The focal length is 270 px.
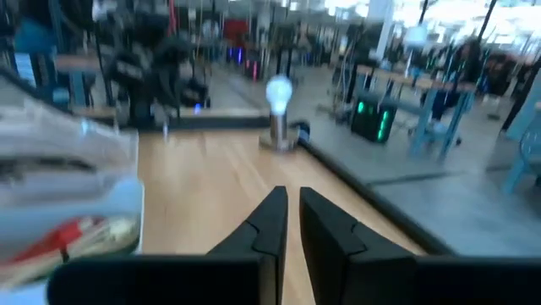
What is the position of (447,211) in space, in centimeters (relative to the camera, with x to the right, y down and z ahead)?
(140.4, 46.7, 214.9)

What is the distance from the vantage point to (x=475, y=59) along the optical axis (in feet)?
10.053

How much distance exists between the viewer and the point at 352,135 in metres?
3.711

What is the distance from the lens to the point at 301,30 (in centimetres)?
479.3

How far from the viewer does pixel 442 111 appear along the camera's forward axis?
10.553ft

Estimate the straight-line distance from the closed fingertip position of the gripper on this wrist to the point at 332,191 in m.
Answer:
0.398

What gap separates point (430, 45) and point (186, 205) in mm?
3572

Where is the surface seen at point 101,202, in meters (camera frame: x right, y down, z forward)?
(-0.184, 0.056, 0.300)

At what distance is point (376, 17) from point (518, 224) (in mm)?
3154

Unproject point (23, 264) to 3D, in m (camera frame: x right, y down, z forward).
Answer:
(-0.209, 0.095, 0.231)

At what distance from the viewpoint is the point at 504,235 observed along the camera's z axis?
1.923 m

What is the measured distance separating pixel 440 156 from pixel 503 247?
1671 millimetres

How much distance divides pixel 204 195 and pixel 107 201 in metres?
0.152

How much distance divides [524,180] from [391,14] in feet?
8.394

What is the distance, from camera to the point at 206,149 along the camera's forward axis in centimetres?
59.8

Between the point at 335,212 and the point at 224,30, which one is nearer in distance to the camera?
the point at 335,212

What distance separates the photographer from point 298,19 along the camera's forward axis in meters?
4.737

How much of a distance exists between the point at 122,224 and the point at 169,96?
27.5 cm

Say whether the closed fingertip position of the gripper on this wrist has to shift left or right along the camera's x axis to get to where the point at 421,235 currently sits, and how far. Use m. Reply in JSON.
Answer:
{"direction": "right", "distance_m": 0.204}

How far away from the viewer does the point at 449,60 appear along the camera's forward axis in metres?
3.060

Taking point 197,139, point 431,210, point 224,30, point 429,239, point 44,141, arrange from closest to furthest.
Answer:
point 44,141 < point 429,239 < point 197,139 < point 431,210 < point 224,30

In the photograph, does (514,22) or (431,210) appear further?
(514,22)

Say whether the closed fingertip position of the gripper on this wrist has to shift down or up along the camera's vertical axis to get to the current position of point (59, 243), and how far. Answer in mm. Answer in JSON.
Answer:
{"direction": "down", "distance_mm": 68}

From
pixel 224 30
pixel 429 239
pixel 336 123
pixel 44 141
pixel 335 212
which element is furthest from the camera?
pixel 224 30

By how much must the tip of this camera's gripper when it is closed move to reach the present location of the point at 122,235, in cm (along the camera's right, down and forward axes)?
(-16.1, 6.7, 17.2)

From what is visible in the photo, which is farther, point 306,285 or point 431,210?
point 431,210

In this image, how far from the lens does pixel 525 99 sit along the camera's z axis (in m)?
4.048
